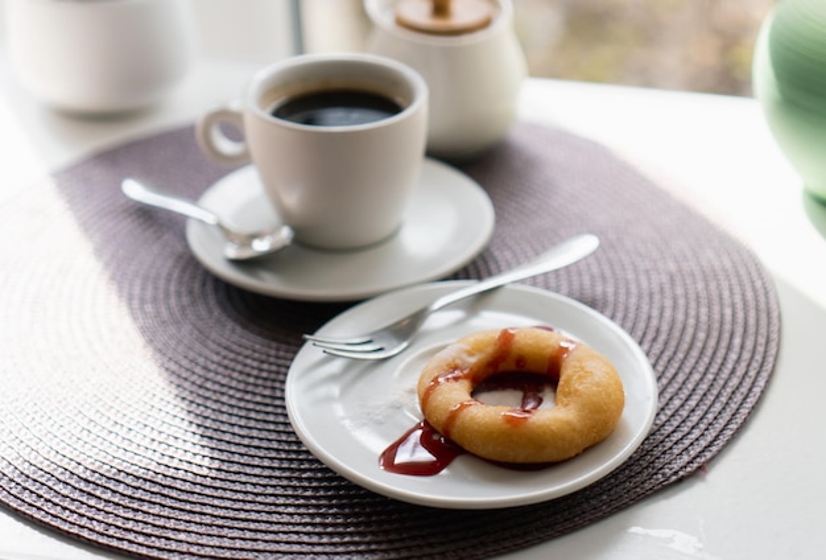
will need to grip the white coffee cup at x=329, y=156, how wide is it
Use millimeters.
94 mm
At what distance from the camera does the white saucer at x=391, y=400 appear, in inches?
25.8 in
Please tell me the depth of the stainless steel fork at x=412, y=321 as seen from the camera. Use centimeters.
69.9 cm
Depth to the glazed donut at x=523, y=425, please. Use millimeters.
610 mm
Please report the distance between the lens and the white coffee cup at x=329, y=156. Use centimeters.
73.0 cm
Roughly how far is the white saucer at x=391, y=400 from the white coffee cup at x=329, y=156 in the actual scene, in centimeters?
13.3 cm
